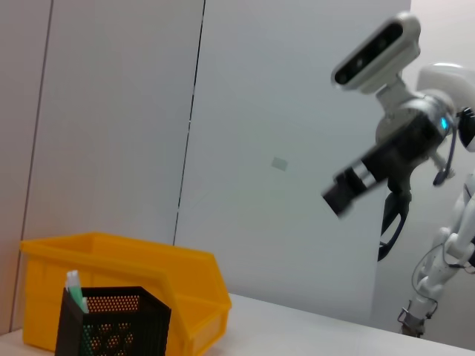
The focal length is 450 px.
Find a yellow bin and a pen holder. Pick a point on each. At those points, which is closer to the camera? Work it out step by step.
Yellow bin: at (183, 277), depth ≈ 59.4 cm
Pen holder: at (126, 322), depth ≈ 35.4 cm
Compare the depths: 35.4 < 59.4
Answer: pen holder
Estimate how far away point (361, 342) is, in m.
0.69
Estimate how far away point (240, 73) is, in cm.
92.4
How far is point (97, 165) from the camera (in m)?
0.68
